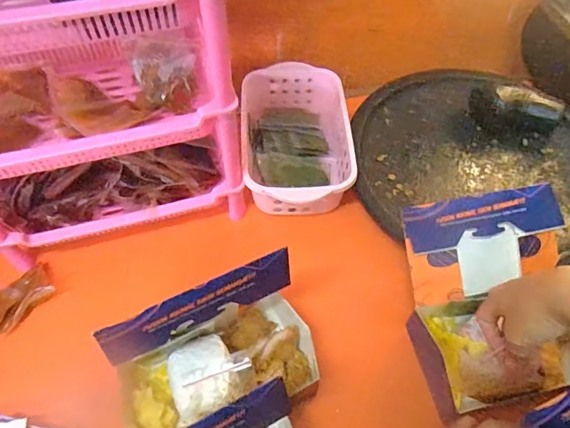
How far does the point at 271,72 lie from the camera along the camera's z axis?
2.220ft

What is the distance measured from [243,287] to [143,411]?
0.529 feet

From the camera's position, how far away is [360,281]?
57.1 centimetres

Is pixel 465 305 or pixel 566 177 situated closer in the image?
pixel 465 305

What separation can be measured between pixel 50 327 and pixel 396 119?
0.543 m

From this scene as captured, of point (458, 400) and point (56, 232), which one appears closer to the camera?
point (458, 400)

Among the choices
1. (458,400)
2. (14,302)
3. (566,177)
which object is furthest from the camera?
(566,177)

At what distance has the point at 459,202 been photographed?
491mm

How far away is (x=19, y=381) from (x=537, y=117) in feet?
2.466

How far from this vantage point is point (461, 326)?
0.531m

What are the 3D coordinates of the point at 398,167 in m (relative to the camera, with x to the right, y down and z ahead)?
(0.157, -0.064, 0.626)

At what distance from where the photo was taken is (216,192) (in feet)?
1.884

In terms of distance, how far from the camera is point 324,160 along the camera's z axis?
0.652 meters

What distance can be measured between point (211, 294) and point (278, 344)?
0.409ft

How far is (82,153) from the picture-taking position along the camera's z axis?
1.506ft

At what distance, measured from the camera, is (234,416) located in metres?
0.339

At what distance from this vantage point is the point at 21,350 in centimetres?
52.8

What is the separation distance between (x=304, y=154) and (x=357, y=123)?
0.291 feet

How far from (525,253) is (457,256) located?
0.078m

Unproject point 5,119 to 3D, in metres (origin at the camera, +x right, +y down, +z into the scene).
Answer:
(-0.288, -0.098, 0.466)

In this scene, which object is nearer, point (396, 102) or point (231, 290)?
point (231, 290)

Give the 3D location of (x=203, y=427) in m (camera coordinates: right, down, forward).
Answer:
(-0.059, 0.156, 0.329)

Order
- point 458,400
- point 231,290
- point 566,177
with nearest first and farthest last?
point 231,290
point 458,400
point 566,177
